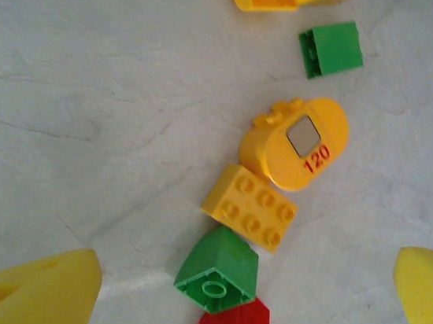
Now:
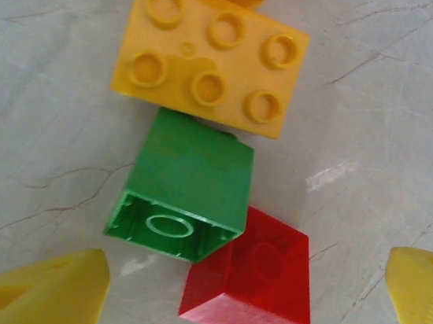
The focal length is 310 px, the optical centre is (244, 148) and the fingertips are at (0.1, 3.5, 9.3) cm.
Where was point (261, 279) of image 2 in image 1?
out of view
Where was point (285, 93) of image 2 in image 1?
[283, 234]
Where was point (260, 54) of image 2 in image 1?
[278, 213]
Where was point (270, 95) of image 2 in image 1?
[277, 234]
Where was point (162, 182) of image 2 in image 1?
[226, 266]
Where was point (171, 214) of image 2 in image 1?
[221, 282]
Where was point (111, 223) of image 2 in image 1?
[186, 282]
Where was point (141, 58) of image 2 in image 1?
[231, 206]
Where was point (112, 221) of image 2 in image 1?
[189, 281]
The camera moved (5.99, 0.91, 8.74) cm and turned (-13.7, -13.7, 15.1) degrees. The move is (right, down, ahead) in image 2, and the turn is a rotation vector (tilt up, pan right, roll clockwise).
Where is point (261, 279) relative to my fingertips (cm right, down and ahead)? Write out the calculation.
Match in image 1: out of view, so can't triangulate
Estimated depth ≈ 9.0 cm
Right of the camera = (x - centre x) · depth / focal length = (261 - 244) · 9.0 / 310 = 0.5 cm
Down from the camera = (y - centre y) · depth / focal length = (279 - 148) · 9.0 / 310 = 3.8 cm
Offset = (right, down, depth) - fingertips = (0.5, 3.8, 9.0) - (0.1, 3.5, 9.3) = (0.4, 0.3, -0.3) cm
Between the fingers? yes
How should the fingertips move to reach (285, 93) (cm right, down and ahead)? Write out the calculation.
Match in image 1: (283, 234)
Lens distortion: small
Without the rotation = (283, 234) rotated by (13.7, 13.7, -15.1) degrees = (372, 138)
Parallax in x = 372 - 285 = 87 px
Pixels from centre = 372 - 244 = 128 px
Depth = (focal length · move right - pixels from centre · move ahead) / parallax = (310 · 5.99 - 128 · 8.74) / 87 = (1856.9 - 1118.72) / 87 = 738.18 / 87 = 8.5 cm
Right of the camera = (x - centre x) · depth / focal length = (285 - 244) · 8.5 / 310 = 1.1 cm
Down from the camera = (y - centre y) · depth / focal length = (93 - 148) · 8.5 / 310 = -1.5 cm
Offset = (right, down, depth) - fingertips = (1.1, -1.5, 8.5) - (0.1, 3.5, 9.3) = (1.0, -5.0, -0.8) cm
Between the fingers? no
